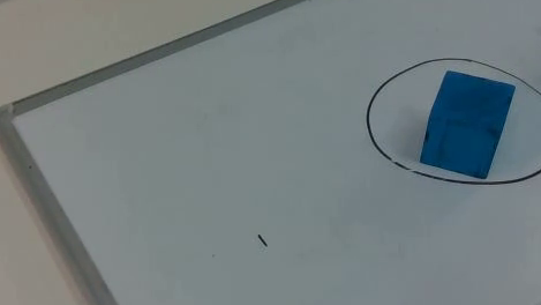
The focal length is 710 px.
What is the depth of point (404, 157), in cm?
53.0
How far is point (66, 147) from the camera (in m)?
0.556
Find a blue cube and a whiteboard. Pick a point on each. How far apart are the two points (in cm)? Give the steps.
Blue cube: pixel (471, 109), depth ≈ 48.4 cm
Whiteboard: pixel (299, 290), depth ≈ 45.6 cm
Difference in the image plane ≈ 16.9 cm
Depth difference = 48.4 − 45.6 = 2.8 cm
Straight-line distance = √(difference in the image plane² + depth difference²) = √(16.9² + 2.8²) = 17.1 cm
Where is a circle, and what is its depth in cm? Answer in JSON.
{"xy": [532, 143], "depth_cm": 53.3}
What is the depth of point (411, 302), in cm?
44.7
